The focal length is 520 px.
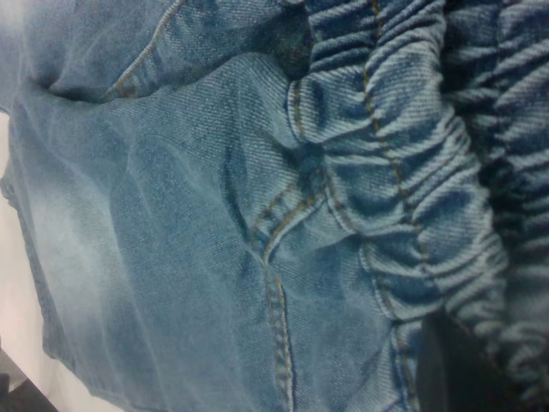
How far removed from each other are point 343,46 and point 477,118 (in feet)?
0.123

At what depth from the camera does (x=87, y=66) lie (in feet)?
0.892

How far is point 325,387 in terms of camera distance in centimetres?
18.0

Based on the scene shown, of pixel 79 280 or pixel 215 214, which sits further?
pixel 79 280

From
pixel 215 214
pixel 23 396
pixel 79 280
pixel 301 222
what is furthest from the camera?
pixel 23 396

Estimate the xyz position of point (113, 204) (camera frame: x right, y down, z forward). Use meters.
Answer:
(-0.086, -0.004, 0.288)

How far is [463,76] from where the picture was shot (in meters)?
0.120

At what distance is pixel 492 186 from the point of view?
120 millimetres

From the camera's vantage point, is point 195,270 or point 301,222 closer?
point 301,222

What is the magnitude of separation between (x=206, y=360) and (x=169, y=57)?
0.462ft

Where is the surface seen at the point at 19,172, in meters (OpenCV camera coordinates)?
(-0.183, -0.029, 0.385)

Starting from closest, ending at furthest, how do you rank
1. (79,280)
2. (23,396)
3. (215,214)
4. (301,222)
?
(301,222) < (215,214) < (79,280) < (23,396)

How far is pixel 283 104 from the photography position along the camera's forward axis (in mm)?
142

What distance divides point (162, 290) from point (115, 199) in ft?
0.188

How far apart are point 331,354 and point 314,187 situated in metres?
0.063

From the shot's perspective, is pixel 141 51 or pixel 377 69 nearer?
pixel 377 69

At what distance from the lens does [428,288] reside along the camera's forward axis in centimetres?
12.8

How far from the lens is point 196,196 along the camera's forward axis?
0.211 m

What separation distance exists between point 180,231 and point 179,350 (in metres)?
0.077

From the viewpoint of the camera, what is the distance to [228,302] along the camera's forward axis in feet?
0.716

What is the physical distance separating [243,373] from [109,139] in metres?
0.129

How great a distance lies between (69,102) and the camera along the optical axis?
0.294 metres

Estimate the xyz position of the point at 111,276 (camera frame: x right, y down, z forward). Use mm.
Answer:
(-96, 40, 319)
